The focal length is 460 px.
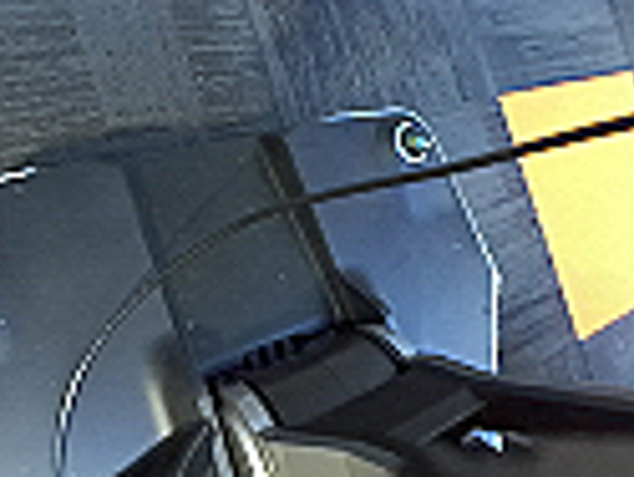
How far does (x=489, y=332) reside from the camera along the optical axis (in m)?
0.583

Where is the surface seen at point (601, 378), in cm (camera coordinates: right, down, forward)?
(69.5, 34.5, 118.7)

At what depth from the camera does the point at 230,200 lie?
509 mm

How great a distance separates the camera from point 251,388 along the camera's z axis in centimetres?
36.4

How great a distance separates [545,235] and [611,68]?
0.655 m

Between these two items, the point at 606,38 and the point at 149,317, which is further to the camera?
the point at 606,38

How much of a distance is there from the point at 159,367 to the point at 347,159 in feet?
1.065

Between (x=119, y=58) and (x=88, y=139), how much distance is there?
0.150 m

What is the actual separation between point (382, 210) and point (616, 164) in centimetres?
107.0

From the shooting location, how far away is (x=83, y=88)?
26.36 inches

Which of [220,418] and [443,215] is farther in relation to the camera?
[443,215]

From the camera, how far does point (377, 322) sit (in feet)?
1.648

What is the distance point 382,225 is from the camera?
557 mm

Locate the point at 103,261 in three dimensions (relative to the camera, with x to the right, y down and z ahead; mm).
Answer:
(-194, 21, 396)

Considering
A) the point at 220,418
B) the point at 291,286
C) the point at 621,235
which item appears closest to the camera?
the point at 220,418

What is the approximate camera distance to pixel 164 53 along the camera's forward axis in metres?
0.750

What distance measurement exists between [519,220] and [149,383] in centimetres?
98.6

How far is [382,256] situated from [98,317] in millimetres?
317

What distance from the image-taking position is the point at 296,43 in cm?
89.3

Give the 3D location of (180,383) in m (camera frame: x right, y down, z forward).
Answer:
(-0.120, 0.127, 0.384)

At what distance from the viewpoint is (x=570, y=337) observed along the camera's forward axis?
3.770 ft

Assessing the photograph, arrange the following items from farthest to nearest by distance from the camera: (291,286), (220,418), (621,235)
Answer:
(621,235) > (291,286) > (220,418)

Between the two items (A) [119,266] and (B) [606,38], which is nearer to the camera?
(A) [119,266]
